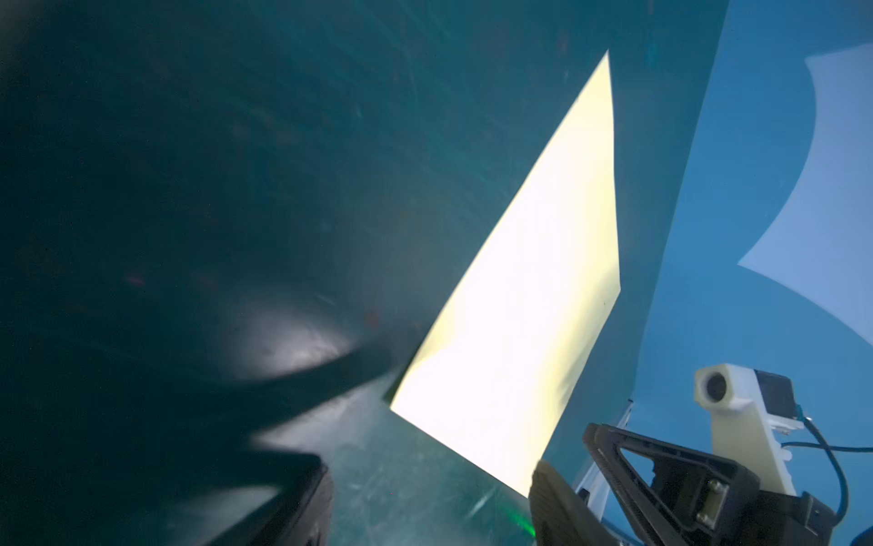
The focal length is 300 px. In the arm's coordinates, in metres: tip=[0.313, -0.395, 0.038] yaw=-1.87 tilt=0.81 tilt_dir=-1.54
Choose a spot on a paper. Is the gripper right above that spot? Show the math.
Paper: pixel (519, 307)
Where the gripper would land: (381, 426)
Gap right in the picture ~ 0.077 m
Gap up in the picture ~ 0.028 m
Picture right, in the arm's axes = (cos(yaw), sin(yaw)) = (cos(-1.87), sin(-1.87)) = (-0.295, -0.956)
Picture up, in the arm's axes = (-sin(yaw), cos(yaw)) = (0.956, -0.295)
Move = gap right * picture right + gap up * picture up = 0.077 * (-0.295, -0.956) + 0.028 * (0.956, -0.295) = (0.004, -0.082) m
New position = tip + move = (0.313, -0.395) + (0.004, -0.082) = (0.317, -0.477) m
Length of the move = sqrt(0.004**2 + (-0.082)**2) = 0.082 m
Lined up (within 0.02 m)? 0.082 >= 0.02, so no
